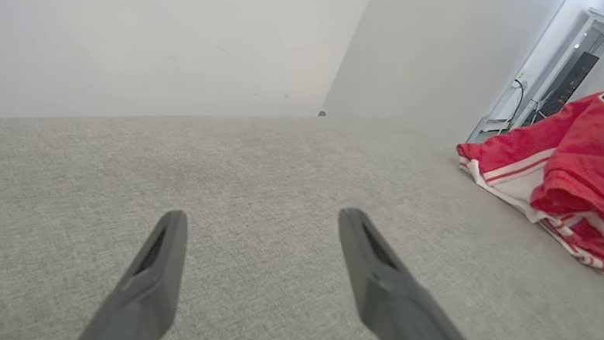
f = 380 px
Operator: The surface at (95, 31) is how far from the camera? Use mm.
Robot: 379 mm or so.
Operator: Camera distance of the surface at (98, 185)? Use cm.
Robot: The camera is 21.2 cm from the surface at (98, 185).
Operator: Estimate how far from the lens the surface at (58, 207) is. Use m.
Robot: 0.188 m, roughly.
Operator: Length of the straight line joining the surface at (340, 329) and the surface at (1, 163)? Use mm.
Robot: Around 208 mm, point to point.
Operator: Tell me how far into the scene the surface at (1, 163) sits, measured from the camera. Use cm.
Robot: 20.1 cm from the camera.
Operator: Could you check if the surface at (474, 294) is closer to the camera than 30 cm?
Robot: yes
